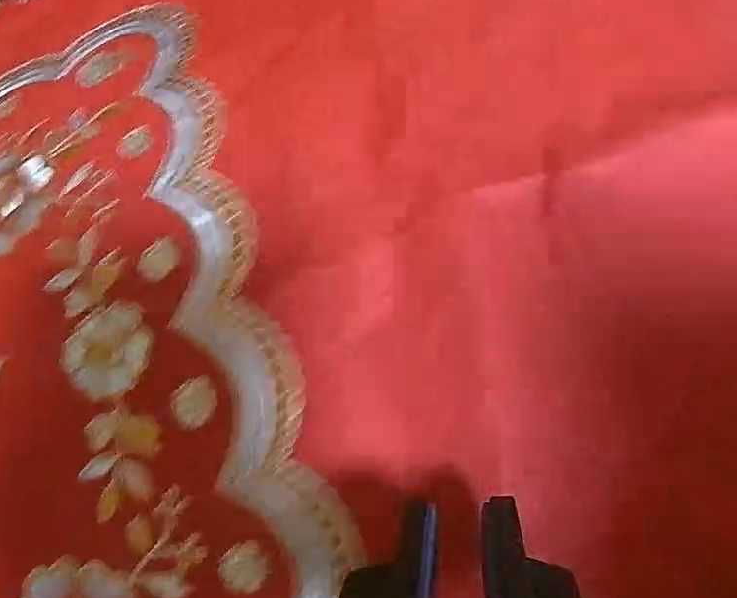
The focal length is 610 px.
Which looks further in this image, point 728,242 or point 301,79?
point 301,79

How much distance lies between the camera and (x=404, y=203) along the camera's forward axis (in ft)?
0.55

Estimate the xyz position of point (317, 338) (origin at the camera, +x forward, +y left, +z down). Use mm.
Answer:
(156, 13, 10)

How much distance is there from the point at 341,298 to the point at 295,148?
0.166 feet

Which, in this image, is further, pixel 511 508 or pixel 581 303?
pixel 581 303

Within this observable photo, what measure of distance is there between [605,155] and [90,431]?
16.7cm

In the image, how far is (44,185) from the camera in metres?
0.18

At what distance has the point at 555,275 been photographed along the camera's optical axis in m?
0.15

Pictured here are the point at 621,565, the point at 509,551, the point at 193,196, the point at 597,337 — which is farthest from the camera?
the point at 193,196

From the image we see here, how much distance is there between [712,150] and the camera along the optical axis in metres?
0.17

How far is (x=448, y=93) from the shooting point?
17.9 centimetres

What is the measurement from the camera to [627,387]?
5.65 inches

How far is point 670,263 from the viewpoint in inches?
6.05

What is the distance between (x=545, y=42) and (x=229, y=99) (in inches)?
4.10

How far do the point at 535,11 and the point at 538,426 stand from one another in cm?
14.1

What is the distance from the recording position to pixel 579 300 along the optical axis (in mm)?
153

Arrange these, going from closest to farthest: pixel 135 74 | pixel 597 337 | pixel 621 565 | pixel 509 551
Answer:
pixel 509 551, pixel 621 565, pixel 597 337, pixel 135 74

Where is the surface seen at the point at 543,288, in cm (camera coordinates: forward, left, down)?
(15.5, -4.6, -0.3)

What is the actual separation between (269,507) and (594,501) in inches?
3.18

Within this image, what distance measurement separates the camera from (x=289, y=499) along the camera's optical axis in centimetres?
14.3

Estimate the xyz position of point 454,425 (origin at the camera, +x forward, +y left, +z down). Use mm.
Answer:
(145, -21, 31)

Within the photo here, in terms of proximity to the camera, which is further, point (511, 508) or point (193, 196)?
point (193, 196)

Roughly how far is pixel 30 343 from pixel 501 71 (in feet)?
0.55
